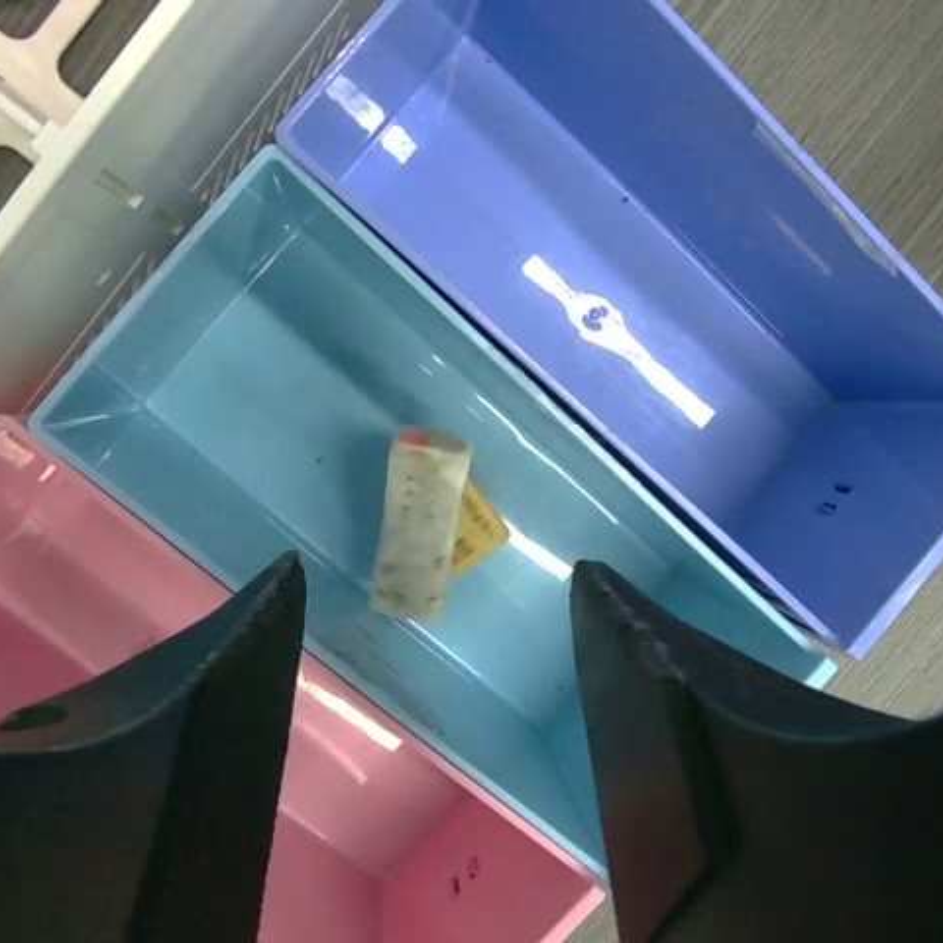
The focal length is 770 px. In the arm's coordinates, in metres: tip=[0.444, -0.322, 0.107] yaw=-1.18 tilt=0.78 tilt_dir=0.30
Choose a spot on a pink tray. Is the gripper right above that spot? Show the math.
Pink tray: pixel (18, 584)
Spot straight below the gripper: (429, 523)
Error right in the picture ~ -0.118 m
Error up in the picture ~ -0.021 m
Picture right, in the arm's axes = (cos(yaw), sin(yaw)) = (cos(-1.18), sin(-1.18)) = (0.381, -0.925)
Picture up, in the arm's axes = (-sin(yaw), cos(yaw)) = (0.925, 0.381)
Move = error right * picture right + error up * picture up = -0.118 * (0.381, -0.925) + (-0.021) * (0.925, 0.381) = (-0.064, 0.101) m
Target = tip + move = (0.444, -0.322) + (-0.064, 0.101) = (0.380, -0.221) m
Distance to move = sqrt((-0.064)**2 + 0.101**2) = 0.120 m
Lined up (within 0.02 m)? 0.120 >= 0.02, so no
